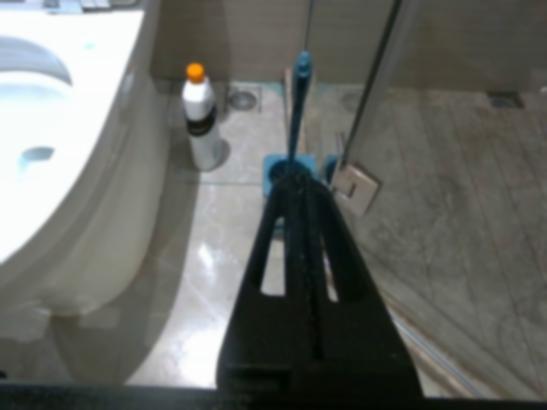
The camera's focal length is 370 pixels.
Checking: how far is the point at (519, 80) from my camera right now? 30.0cm, roughly.
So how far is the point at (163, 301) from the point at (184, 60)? It comes to 58.8cm.
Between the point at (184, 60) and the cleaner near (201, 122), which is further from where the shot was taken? I'd go with the point at (184, 60).
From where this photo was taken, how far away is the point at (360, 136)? Its depth is about 44.0cm.
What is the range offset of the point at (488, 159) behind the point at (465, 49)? About 5.4cm further away.
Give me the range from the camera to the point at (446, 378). Looks like 56.9cm.
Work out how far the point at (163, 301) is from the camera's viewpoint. Roughly 65.3cm from the viewpoint.
